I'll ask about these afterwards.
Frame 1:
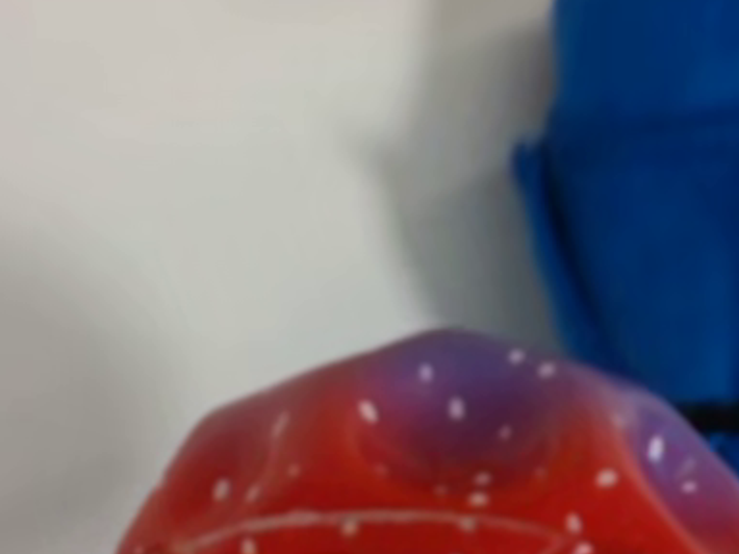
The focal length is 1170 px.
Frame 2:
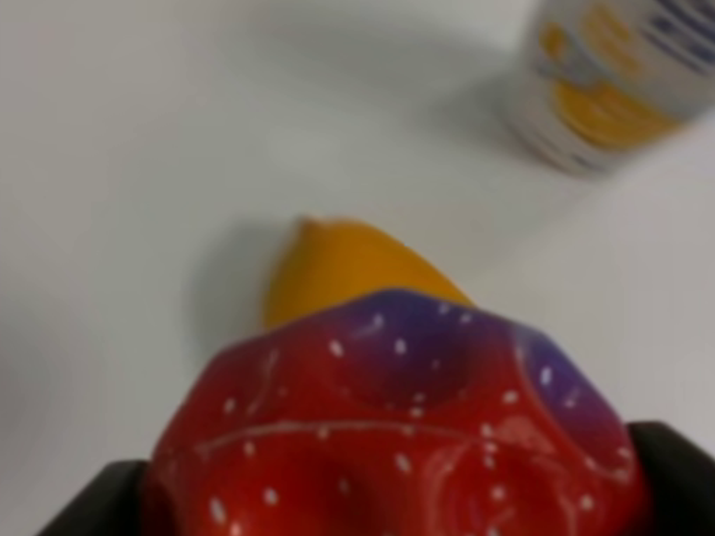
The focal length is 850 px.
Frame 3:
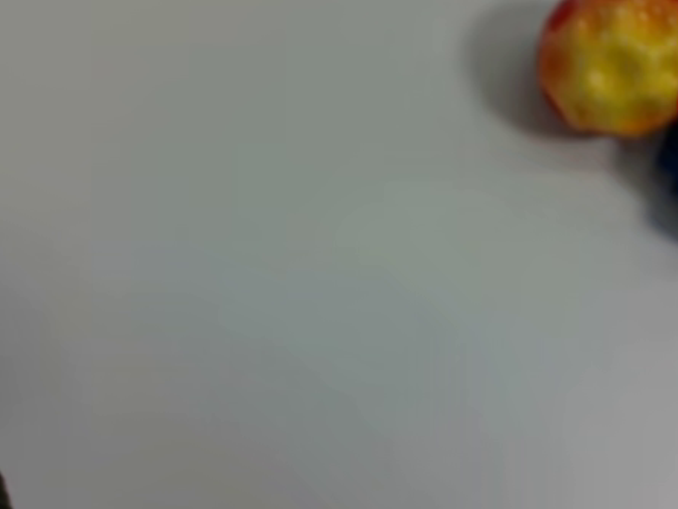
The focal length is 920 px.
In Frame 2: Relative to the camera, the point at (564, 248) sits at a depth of 296 millimeters.
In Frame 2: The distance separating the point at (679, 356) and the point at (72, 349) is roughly 202 millimeters.
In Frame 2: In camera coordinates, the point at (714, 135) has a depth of 310 millimeters.
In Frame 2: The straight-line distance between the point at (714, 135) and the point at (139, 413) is 223 millimeters.
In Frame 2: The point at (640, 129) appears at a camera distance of 247 millimeters.
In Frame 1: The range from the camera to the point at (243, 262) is 206 millimeters.
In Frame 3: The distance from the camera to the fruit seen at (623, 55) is 350 millimeters.
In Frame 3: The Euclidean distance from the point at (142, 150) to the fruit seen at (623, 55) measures 200 millimeters.
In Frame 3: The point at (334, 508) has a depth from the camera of 367 millimeters.
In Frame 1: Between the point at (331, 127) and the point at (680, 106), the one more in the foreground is the point at (680, 106).
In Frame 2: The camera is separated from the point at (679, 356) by 293 millimeters.
